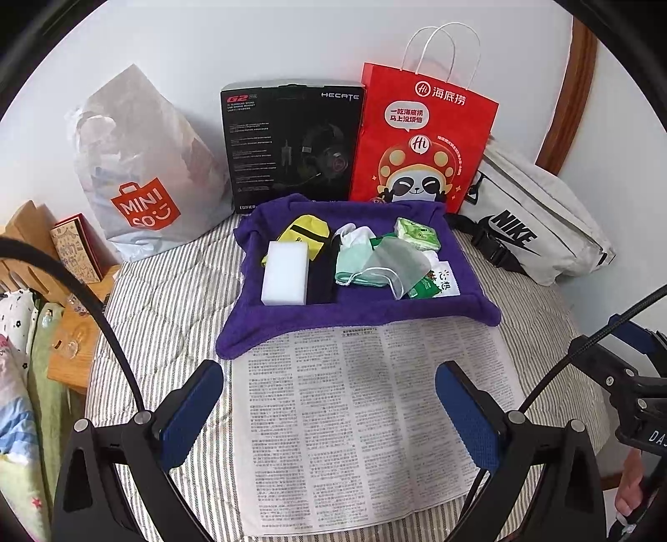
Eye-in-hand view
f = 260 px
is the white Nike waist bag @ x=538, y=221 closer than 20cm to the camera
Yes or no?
No.
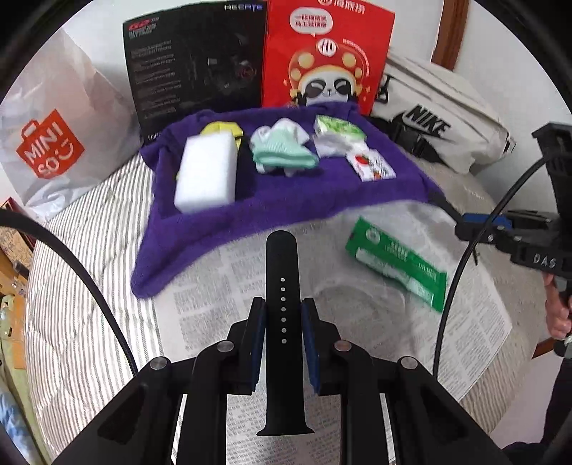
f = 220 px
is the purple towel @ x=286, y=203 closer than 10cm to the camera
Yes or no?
No.
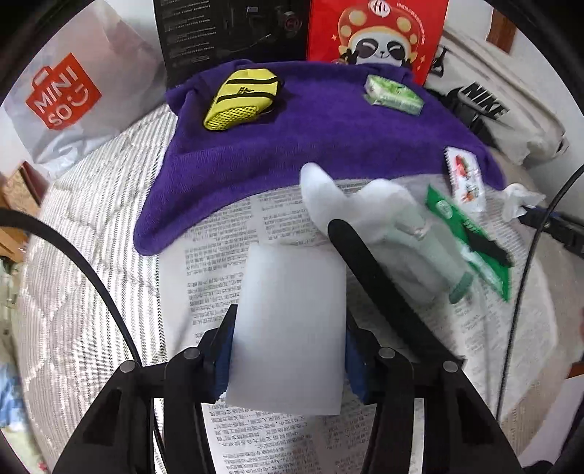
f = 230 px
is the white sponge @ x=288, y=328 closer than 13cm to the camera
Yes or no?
Yes.
